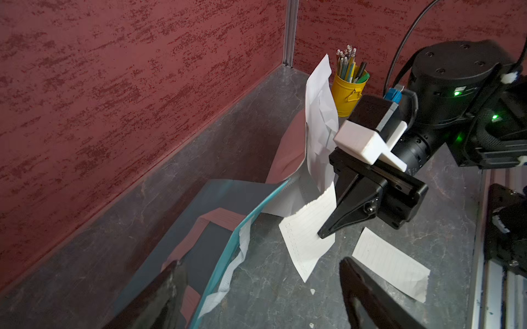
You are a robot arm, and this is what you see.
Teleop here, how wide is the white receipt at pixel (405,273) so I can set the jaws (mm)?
69
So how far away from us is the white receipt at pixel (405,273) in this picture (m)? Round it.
0.37
